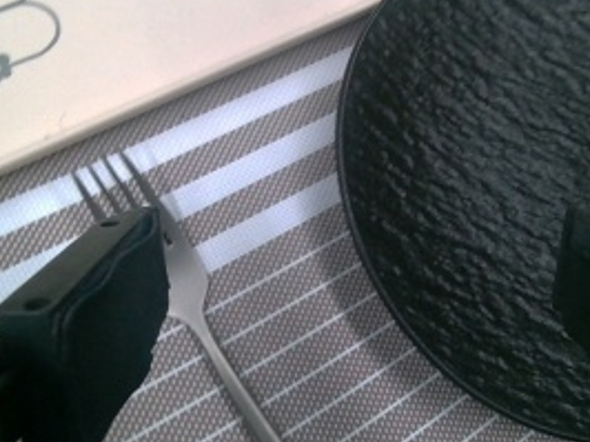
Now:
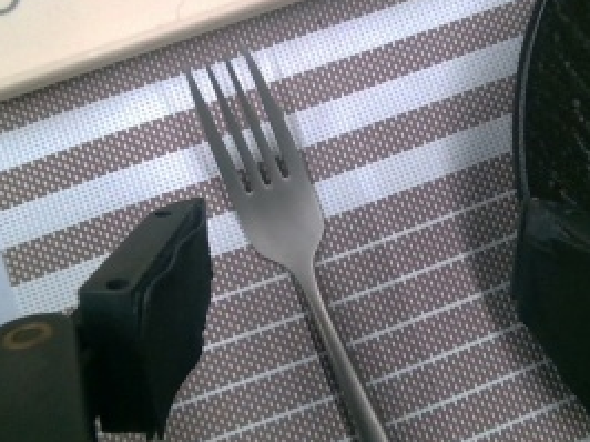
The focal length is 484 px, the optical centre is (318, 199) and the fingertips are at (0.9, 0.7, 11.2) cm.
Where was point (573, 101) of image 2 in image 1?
[382, 153]
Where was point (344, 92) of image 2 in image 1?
[210, 169]
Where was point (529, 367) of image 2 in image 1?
[389, 364]
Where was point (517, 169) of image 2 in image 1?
[346, 211]
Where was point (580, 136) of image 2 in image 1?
[391, 179]
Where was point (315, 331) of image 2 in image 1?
[212, 368]
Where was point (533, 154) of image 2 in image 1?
[356, 198]
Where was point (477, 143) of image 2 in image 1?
[323, 194]
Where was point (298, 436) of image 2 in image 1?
out of view
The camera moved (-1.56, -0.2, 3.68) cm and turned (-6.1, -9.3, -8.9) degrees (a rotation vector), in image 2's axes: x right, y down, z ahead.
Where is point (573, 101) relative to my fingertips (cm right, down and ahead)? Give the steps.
In image 1: (382, 153)
Lens distortion: small
With the camera's turn undone = (382, 153) rotated by (6.1, 9.3, 8.9) degrees = (477, 115)
Shift in x = 477 - 573 = -96 px
Pixels from centre = 477 - 318 = 159 px
Depth = (focal length * move right - pixels from centre * move ahead) / shift = (484 * (-1.56) - 159 * 3.68) / (-96) = (-755.04 - 585.12) / (-96) = -1340.16 / (-96) = 14.0 cm
Right of the camera = (x - centre x) * depth / focal length = (573 - 318) * 14.0 / 484 = 7.4 cm
Down from the camera = (y - centre y) * depth / focal length = (101 - 199) * 14.0 / 484 = -2.8 cm
Offset = (right, down, depth) - fingertips = (7.4, -2.8, 14.0) - (0.9, 0.7, 11.2) = (6.5, -3.5, 2.8) cm
Would closing now pinch that exact spot? no
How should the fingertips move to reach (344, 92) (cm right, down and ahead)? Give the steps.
In image 1: (210, 169)
Lens distortion: small
With the camera's turn undone = (210, 169) rotated by (6.1, 9.3, 8.9) degrees = (299, 108)
Shift in x = 299 - 344 = -45 px
Pixels from centre = 299 - 318 = -19 px
Depth = (focal length * move right - pixels from centre * move ahead) / shift = (484 * (-1.56) - (-19) * 3.68) / (-45) = (-755.04 - (-69.92)) / (-45) = -685.12 / (-45) = 15.2 cm
Right of the camera = (x - centre x) * depth / focal length = (344 - 318) * 15.2 / 484 = 0.8 cm
Down from the camera = (y - centre y) * depth / focal length = (92 - 199) * 15.2 / 484 = -3.4 cm
Offset = (right, down, depth) - fingertips = (0.8, -3.4, 15.2) - (0.9, 0.7, 11.2) = (-0.1, -4.1, 4.0) cm
Would closing now pinch that exact spot? no
